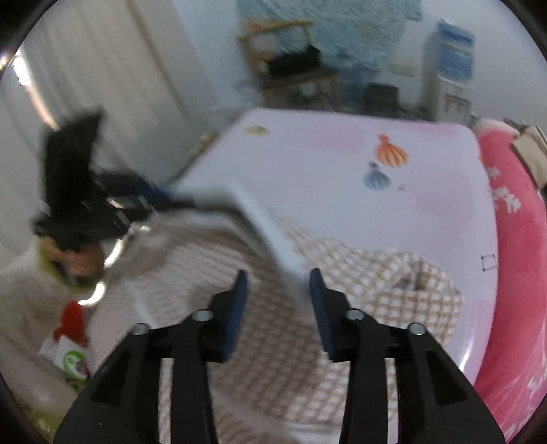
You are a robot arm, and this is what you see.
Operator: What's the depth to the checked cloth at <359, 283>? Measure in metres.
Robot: 0.185 metres.
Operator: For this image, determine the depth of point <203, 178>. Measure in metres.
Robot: 0.421 metres.
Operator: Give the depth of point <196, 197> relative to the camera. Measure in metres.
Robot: 0.206 metres.
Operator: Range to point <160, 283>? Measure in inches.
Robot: 10.1 inches.
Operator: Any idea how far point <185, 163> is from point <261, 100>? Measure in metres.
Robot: 0.748 metres.
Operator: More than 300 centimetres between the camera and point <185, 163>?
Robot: No.
